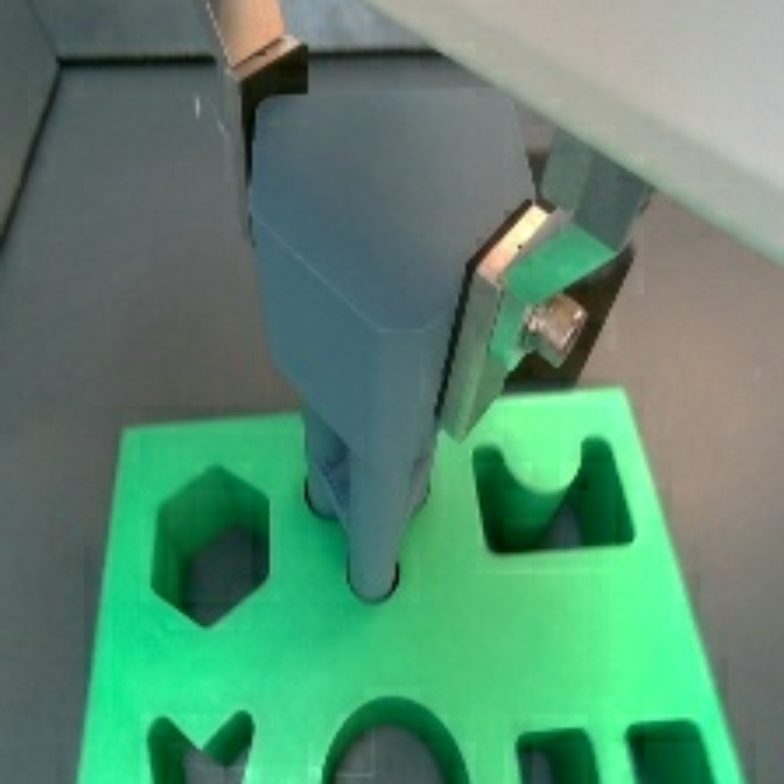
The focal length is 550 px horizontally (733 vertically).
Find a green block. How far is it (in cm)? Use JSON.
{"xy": [509, 652], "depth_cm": 20.4}
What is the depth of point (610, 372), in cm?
30.8
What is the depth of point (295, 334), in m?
0.162
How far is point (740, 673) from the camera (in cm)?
24.2
